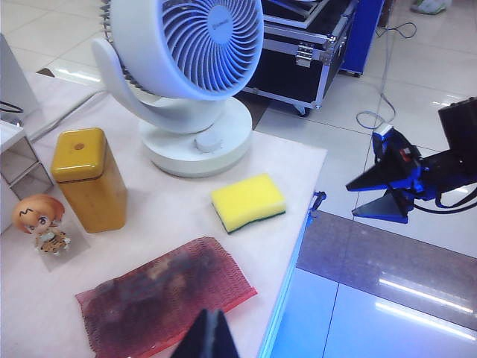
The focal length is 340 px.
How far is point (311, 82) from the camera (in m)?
1.761
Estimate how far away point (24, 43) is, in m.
2.553
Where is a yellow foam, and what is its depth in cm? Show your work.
Pixel: (254, 199)
Opposite edges: (218, 213), (279, 190)
Apparent size = √((279 − 218)² + (213 − 190)²) = 65 px
Physical size ≈ 10.3 cm
Depth = focal length × physical size ÷ apparent size = 340 × 10.3 ÷ 65 = 53.9 cm
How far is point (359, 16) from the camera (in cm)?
200.6
